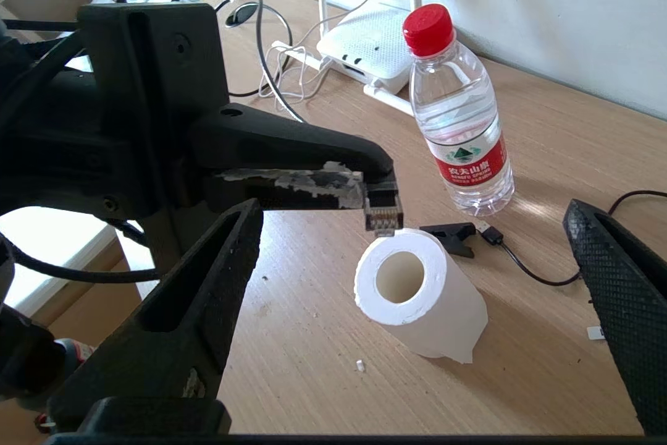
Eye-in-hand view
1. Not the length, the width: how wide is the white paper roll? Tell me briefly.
Width-wise, the white paper roll comes in at 0.072 m.
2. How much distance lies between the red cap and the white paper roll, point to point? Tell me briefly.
From the red cap to the white paper roll it is 0.189 m.
